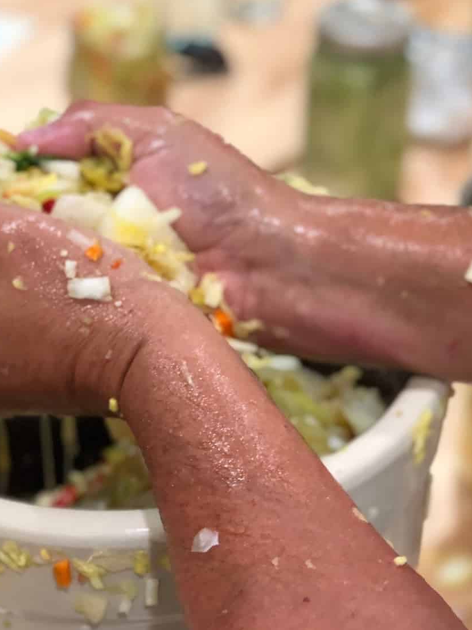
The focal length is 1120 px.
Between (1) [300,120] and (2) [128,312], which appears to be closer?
(2) [128,312]

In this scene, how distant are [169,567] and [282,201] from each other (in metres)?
0.17

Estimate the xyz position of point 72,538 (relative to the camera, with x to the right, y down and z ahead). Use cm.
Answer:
(-5, 7, 35)

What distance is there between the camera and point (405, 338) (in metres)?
0.44

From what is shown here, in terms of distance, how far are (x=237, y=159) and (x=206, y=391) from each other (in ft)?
0.49

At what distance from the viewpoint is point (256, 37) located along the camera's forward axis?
1334 mm

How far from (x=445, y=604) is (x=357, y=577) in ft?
0.11

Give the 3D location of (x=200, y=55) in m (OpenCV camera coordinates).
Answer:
(-0.04, -0.29, 1.22)

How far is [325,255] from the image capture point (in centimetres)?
46

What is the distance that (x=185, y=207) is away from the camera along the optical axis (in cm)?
46

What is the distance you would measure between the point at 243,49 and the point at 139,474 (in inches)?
36.9

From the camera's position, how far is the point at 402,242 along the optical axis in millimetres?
458

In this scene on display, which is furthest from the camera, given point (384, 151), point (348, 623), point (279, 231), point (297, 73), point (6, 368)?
point (297, 73)

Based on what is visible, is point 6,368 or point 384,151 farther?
point 384,151

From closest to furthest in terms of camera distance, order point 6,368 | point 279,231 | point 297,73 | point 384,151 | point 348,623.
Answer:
point 348,623 < point 6,368 < point 279,231 < point 384,151 < point 297,73

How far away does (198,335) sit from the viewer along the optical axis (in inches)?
14.4

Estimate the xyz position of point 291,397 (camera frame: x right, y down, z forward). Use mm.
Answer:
(22, 33, 447)

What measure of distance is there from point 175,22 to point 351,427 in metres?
1.00

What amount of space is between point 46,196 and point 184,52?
2.74ft

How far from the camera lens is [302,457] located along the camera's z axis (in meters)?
0.35

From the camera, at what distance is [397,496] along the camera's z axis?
0.40 meters

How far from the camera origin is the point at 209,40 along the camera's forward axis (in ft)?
4.21

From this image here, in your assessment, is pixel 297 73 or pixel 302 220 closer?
pixel 302 220
